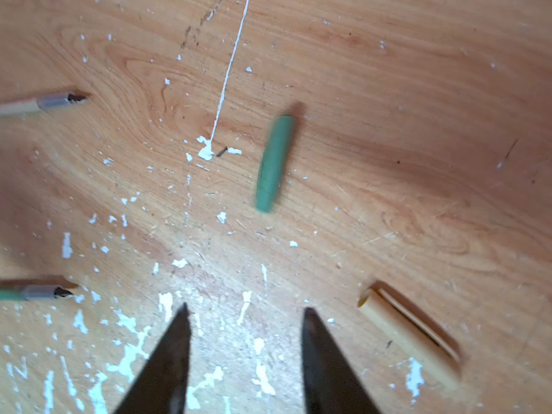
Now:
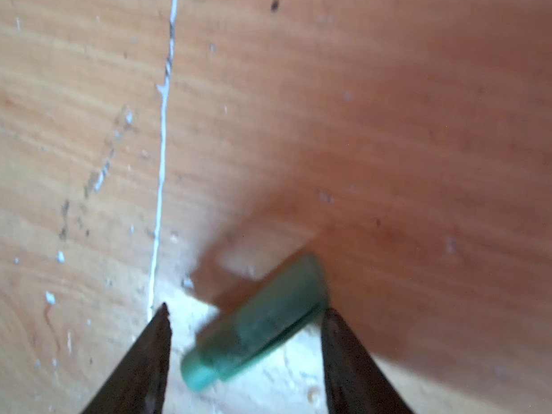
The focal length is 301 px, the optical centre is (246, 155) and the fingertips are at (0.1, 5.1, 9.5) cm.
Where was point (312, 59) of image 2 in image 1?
out of view
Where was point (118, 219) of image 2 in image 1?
[216, 36]
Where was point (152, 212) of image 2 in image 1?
[235, 32]
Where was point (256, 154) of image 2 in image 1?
[294, 1]
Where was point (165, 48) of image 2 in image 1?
out of view
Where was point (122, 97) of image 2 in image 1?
out of view
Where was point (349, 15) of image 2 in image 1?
out of view
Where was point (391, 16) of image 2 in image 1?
out of view
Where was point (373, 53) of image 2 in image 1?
out of view
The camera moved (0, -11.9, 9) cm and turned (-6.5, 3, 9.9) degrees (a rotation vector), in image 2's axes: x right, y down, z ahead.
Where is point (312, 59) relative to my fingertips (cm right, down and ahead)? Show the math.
Same point in image 1: out of view, so can't triangulate
Depth by eye ~ 8.9 cm
Right of the camera ~ 2.0 cm
Down from the camera ~ -2.7 cm
From the fingertips = (right, down, depth) - fingertips = (2.0, -2.7, 8.9) - (0.1, 5.1, 9.5) = (1.9, -7.8, -0.6) cm
Between the fingers? no
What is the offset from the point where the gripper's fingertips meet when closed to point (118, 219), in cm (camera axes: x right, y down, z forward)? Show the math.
Same point in image 1: (216, 36)
Lens distortion: small, but non-square pixels can throw off triangulation
Depth by eye ~ 11.1 cm
Right of the camera ~ -4.7 cm
Down from the camera ~ 2.2 cm
From the fingertips = (right, down, depth) - fingertips = (-4.7, 2.2, 11.1) - (0.1, 5.1, 9.5) = (-4.8, -2.9, 1.6) cm
Between the fingers? no
